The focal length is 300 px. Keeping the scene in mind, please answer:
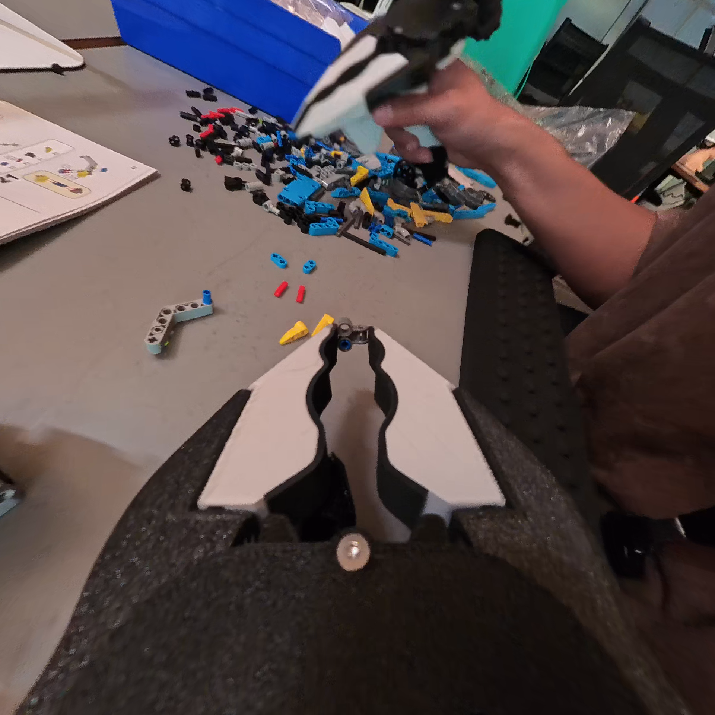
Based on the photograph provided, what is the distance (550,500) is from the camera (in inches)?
2.51

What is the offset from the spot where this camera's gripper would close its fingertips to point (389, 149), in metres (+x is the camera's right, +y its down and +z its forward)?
(0.049, -0.299, 0.301)

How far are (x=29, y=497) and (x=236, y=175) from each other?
0.297m

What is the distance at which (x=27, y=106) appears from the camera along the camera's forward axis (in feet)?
0.829

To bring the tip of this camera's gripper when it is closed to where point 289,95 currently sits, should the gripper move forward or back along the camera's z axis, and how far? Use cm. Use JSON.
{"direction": "forward", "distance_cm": 22.1}

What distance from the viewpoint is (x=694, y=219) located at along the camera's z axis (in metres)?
0.257

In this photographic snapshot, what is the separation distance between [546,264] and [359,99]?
0.292 metres

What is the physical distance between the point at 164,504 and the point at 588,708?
0.244 feet

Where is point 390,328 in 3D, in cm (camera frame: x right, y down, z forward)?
(2.8, -2.4, 25.1)

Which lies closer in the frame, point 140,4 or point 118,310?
point 118,310

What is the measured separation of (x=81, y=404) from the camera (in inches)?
5.82

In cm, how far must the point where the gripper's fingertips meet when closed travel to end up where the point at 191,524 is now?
11.0

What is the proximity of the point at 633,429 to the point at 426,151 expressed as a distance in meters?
0.317

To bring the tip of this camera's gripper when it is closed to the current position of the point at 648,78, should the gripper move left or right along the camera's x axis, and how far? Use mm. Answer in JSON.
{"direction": "right", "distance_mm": 904}

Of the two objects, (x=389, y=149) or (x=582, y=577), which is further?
(x=389, y=149)

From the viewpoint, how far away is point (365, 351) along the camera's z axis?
0.228m

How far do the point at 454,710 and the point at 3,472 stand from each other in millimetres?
183

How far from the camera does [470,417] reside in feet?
0.277

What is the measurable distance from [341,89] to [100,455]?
0.303m

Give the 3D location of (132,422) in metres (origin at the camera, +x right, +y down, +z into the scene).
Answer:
(-0.113, 0.033, 0.151)

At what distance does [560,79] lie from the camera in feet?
8.001

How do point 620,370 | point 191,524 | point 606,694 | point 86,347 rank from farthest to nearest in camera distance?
1. point 620,370
2. point 86,347
3. point 191,524
4. point 606,694

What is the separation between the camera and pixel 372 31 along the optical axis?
0.257 meters

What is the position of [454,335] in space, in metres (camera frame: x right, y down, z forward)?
(0.088, -0.020, 0.273)

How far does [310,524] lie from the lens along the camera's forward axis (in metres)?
0.152

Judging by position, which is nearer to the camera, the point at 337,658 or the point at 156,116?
the point at 337,658

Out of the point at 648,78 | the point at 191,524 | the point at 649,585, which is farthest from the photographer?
the point at 648,78
